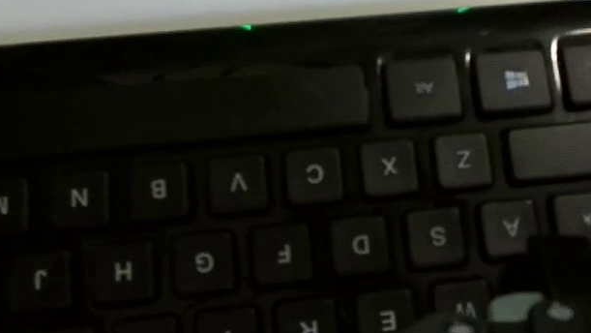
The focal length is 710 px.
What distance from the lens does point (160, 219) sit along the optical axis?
181mm

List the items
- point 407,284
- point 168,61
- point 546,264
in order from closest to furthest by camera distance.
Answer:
point 546,264 → point 407,284 → point 168,61

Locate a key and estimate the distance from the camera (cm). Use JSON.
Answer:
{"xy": [510, 226], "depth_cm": 17.0}

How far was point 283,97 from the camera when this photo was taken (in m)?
0.186

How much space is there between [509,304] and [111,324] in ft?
0.314

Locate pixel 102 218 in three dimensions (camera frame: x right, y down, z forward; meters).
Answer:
(-0.046, 0.013, 0.183)

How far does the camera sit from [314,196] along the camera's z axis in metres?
0.178

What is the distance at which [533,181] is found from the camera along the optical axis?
0.173 metres

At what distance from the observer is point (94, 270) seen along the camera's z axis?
181mm

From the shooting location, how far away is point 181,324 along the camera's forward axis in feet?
0.579

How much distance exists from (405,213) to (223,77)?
0.058 meters

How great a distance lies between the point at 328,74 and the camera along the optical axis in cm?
18.6

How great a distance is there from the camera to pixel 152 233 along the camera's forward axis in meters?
0.183

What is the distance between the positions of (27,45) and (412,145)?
0.103 metres

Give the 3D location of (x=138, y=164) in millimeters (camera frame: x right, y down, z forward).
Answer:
(-38, 0, 187)

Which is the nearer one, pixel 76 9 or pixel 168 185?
pixel 168 185

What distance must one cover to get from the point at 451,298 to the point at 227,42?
8.9 centimetres

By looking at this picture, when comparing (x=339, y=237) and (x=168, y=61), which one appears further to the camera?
(x=168, y=61)
